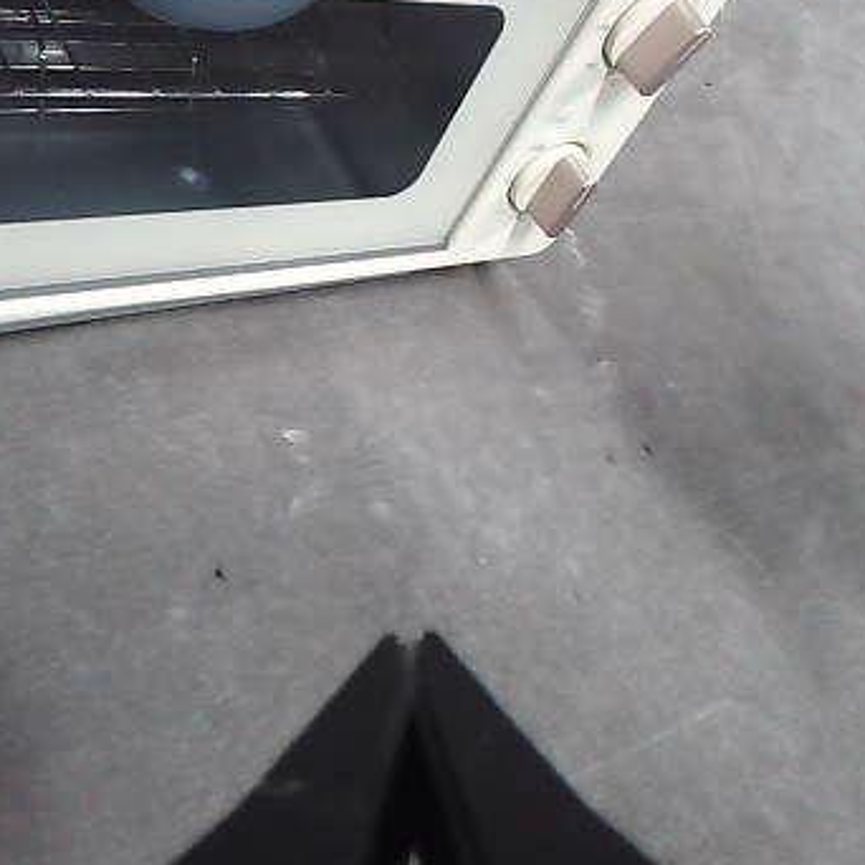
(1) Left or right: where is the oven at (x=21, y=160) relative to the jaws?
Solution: Left.
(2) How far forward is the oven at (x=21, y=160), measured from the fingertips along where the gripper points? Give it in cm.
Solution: 24.2 centimetres.
